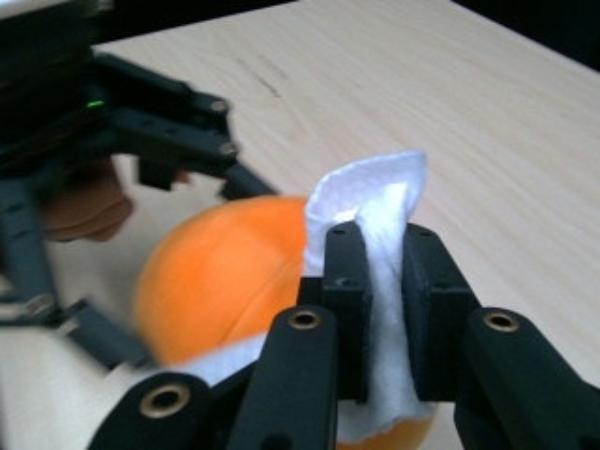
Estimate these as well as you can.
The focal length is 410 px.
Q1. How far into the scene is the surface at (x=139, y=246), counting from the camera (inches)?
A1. 11.4 inches

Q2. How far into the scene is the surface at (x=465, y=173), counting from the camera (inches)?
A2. 12.9 inches

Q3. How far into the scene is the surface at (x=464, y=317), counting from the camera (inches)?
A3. 2.8 inches

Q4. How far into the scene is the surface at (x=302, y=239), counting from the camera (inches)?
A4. 4.6 inches

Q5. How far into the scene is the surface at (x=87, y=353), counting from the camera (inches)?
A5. 5.4 inches

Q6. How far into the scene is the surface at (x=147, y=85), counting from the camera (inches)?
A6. 6.8 inches

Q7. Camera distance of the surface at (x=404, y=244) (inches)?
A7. 3.8 inches

